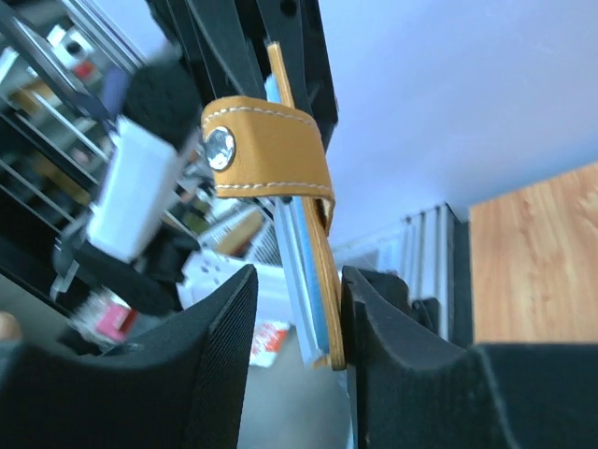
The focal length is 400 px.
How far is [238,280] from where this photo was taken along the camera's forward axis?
12.6 centimetres

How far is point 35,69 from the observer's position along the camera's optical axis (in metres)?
0.561

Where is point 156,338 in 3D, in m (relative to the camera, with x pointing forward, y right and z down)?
(0.082, -0.029, 0.023)

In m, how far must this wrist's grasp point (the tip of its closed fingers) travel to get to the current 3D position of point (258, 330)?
0.661

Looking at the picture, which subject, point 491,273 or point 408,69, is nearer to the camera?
point 491,273

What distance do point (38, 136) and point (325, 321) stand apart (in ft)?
14.867

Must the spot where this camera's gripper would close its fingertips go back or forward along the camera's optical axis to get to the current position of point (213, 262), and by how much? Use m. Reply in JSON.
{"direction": "forward", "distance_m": 0.330}

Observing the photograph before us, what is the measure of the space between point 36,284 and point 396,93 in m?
4.180

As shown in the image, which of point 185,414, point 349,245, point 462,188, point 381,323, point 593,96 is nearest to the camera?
point 185,414

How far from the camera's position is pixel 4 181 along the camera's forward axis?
3842mm

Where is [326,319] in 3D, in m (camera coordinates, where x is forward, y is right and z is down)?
(0.121, 0.008, 0.028)

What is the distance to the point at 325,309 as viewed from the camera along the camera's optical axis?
4.78 inches

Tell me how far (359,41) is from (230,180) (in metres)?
0.531

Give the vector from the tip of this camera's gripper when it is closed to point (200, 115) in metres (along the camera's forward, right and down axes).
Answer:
(0.161, -0.076, -0.102)

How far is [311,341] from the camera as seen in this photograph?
0.121m

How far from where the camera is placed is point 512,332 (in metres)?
0.456

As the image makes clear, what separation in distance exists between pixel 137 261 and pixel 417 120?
450 millimetres

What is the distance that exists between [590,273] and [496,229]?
0.506ft

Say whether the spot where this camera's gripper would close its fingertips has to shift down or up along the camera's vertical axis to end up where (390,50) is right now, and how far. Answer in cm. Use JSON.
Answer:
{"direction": "up", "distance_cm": 26.5}

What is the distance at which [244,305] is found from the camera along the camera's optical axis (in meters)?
0.119

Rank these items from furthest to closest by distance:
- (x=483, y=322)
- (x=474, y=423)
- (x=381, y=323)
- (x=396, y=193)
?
(x=396, y=193)
(x=483, y=322)
(x=381, y=323)
(x=474, y=423)

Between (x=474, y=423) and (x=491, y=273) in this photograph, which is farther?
(x=491, y=273)

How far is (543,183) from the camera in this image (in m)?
0.586

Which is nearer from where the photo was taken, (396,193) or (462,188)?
(462,188)

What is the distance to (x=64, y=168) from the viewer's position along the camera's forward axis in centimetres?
401.7

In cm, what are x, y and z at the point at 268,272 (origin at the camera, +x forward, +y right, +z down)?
(45.7, -3.4, 5.4)

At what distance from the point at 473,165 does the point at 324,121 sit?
0.513m
